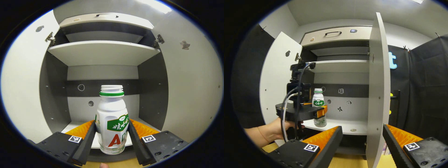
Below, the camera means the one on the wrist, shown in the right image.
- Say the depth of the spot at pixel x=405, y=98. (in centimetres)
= 79.0
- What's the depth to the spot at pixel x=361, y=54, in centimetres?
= 71.7
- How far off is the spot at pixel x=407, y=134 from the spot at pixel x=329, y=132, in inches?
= 4.5
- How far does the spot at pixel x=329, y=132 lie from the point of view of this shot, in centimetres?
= 11.8
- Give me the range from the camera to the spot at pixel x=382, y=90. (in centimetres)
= 17.5
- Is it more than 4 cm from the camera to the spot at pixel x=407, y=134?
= yes
